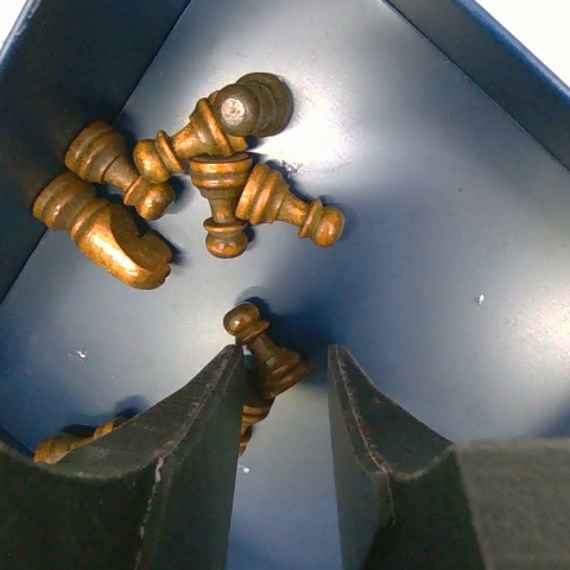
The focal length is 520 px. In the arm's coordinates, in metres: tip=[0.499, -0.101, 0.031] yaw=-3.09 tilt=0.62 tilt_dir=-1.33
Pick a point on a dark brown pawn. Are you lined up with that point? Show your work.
Dark brown pawn: at (282, 371)
Spot straight below the gripper: (284, 355)
Gap right in the image ≈ 0.000 m
Gap up in the image ≈ -0.003 m
Image right, in the arm's axes = (cos(yaw), sin(yaw)) = (cos(-3.09), sin(-3.09)) = (-0.999, -0.052)
Image up, in the arm's axes = (-sin(yaw), cos(yaw)) = (0.052, -0.999)
Move = gap right · image right + gap up · image up = 0.000 · (-0.999, -0.052) + (-0.003) · (0.052, -0.999) = (0.000, 0.003) m
Goal = tip + move = (0.499, -0.101) + (0.000, 0.003) = (0.499, -0.098) m
Distance to move = √(0.000² + 0.003²) = 0.003 m
Lined up (within 0.02 m)? 0.003 < 0.02, so yes
